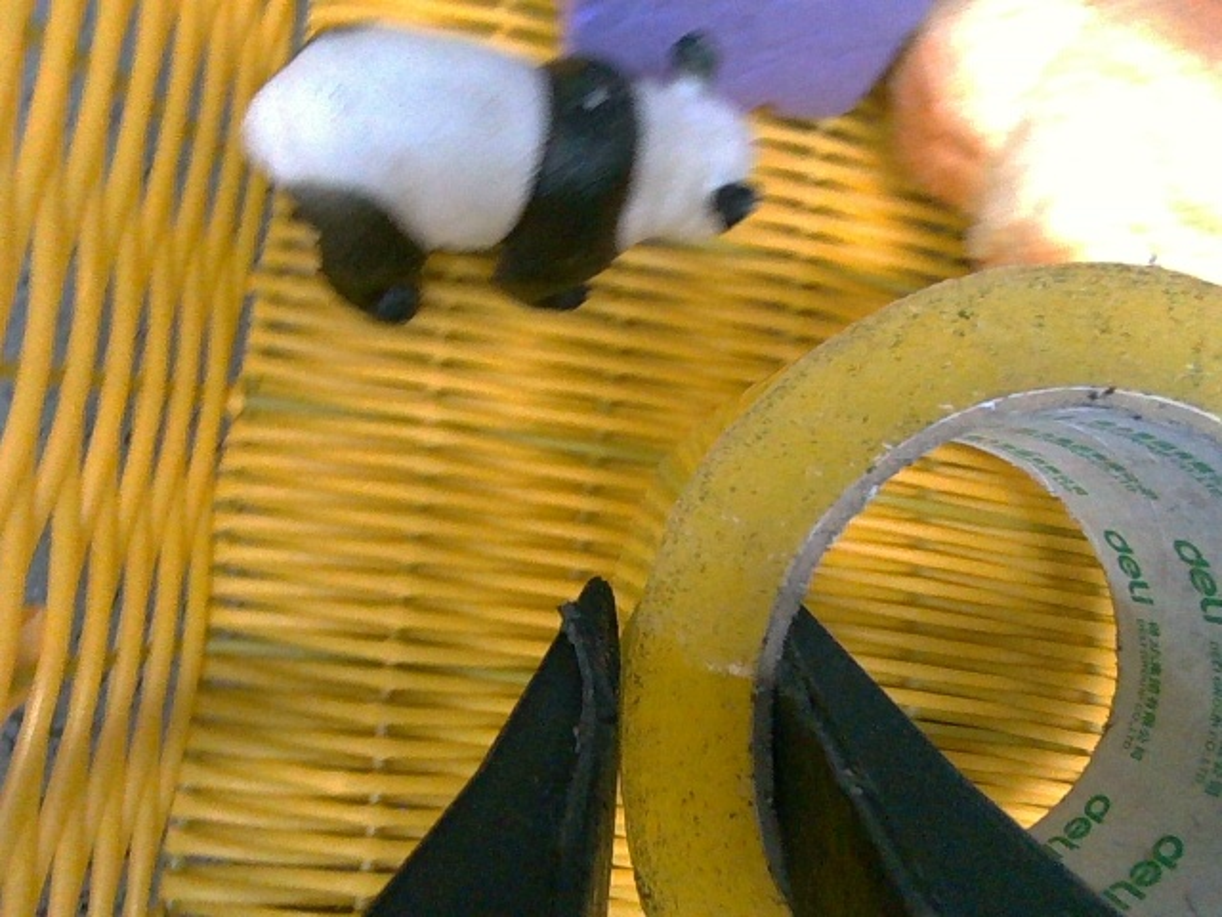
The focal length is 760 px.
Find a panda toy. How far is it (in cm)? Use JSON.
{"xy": [499, 161], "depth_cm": 10.8}
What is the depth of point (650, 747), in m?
0.081
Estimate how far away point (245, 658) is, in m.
0.135
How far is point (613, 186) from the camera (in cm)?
11.2
